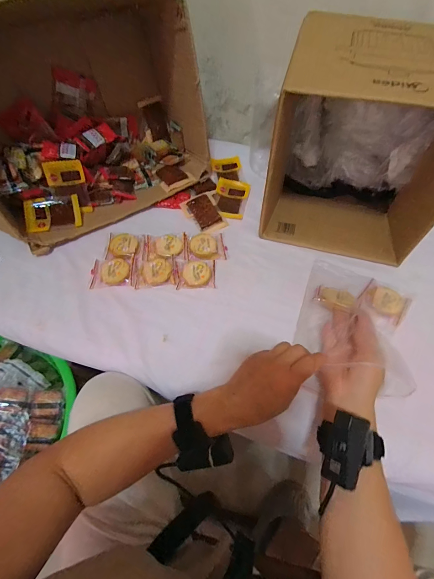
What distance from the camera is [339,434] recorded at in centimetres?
29.4

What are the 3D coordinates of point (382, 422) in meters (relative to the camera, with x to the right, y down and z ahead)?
(0.227, 0.183, 0.402)

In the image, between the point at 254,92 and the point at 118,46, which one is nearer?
the point at 118,46

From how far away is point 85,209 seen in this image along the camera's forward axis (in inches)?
22.40

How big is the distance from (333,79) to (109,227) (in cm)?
42.8

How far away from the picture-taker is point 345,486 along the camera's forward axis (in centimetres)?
28.1

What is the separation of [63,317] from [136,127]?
437 mm

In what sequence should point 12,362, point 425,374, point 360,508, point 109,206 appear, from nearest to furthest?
point 360,508 → point 425,374 → point 12,362 → point 109,206

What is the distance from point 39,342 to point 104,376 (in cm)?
13.5

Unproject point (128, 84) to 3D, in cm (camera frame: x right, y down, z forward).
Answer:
(-18.1, -42.1, 59.9)

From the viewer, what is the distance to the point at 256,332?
1.538 feet

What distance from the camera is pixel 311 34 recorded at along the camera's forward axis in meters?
0.404

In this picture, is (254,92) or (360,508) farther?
(254,92)

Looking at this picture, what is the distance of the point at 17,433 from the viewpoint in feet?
1.450

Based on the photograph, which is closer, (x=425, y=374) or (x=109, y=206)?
(x=425, y=374)

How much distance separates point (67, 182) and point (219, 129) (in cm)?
39.3

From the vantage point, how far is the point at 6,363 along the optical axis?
508mm

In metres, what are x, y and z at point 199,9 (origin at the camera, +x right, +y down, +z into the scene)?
(-0.032, -0.524, 0.547)

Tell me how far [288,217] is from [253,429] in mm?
385

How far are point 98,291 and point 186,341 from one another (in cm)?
17.9

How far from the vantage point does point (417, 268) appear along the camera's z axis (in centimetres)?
52.1

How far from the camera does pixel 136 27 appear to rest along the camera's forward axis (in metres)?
0.555

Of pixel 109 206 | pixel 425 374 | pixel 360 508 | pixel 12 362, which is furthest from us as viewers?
pixel 109 206
